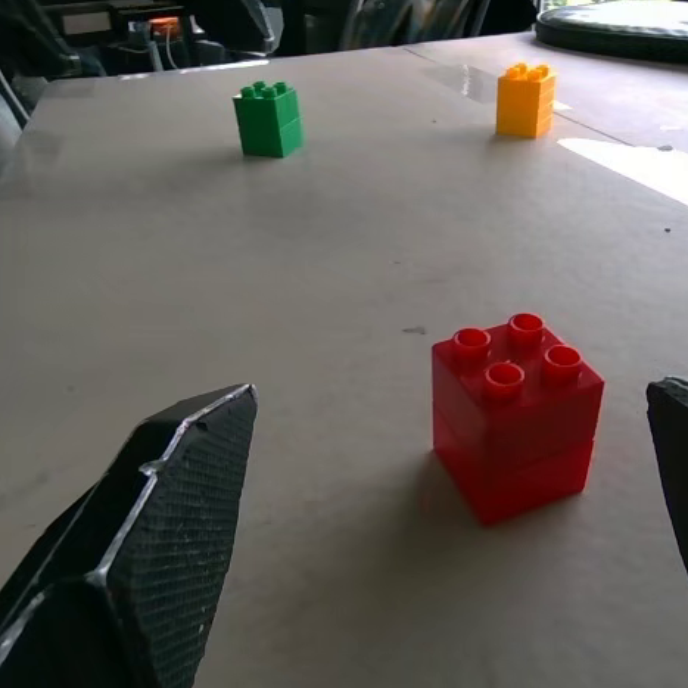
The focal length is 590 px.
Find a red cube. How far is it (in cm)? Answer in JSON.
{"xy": [516, 416], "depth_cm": 12.6}
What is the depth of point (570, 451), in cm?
13.8
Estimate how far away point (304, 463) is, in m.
0.162
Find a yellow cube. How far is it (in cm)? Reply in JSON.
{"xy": [526, 102], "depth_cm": 37.5}
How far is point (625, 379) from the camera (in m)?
0.184
